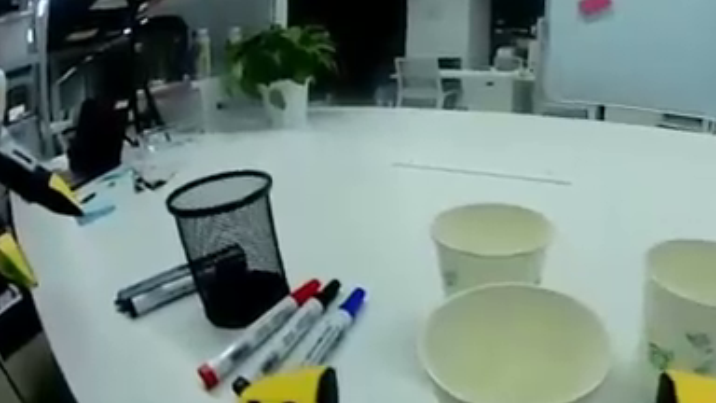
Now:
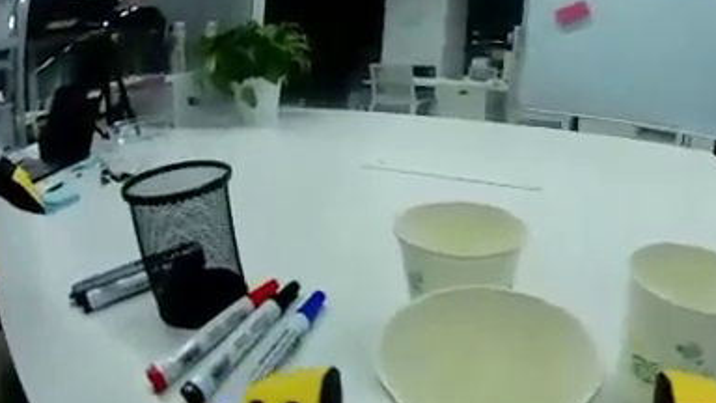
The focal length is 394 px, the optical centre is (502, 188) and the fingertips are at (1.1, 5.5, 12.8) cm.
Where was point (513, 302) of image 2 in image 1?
[538, 298]
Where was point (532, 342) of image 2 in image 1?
[554, 333]
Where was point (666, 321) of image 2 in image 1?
[678, 313]
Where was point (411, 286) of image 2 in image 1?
[445, 283]
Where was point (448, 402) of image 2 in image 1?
[481, 384]
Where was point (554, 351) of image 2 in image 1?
[573, 341]
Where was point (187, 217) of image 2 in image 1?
[229, 223]
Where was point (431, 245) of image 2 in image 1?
[463, 245]
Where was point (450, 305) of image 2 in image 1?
[481, 301]
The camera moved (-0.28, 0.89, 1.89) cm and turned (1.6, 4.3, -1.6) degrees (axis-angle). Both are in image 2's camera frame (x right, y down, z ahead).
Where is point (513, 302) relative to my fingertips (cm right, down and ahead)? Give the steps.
Same point in image 1: (538, 298)
Lens distortion: small
Corrected for the turn = (538, 298) rotated by (-1.6, -4.3, 1.6) degrees = (505, 310)
Parallax in x = 505 - 513 = -8 px, too small to triangulate
Depth ≈ 15.0 cm
Right of the camera ≈ 0.4 cm
Down from the camera ≈ 4.5 cm
Offset = (right, down, depth) - fingertips = (0.4, 4.5, 15.0) - (1.1, 5.5, 12.8) = (-0.7, -1.0, 2.2) cm
Between the fingers? no
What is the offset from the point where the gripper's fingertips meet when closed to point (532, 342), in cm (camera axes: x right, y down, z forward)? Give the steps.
Same point in image 1: (554, 333)
Lens distortion: too large to triangulate
Depth ≈ 14.6 cm
Right of the camera ≈ 1.2 cm
Down from the camera ≈ 6.1 cm
Offset = (right, down, depth) - fingertips = (1.2, 6.1, 14.6) - (1.1, 5.5, 12.8) = (0.1, 0.6, 1.8) cm
Between the fingers? no
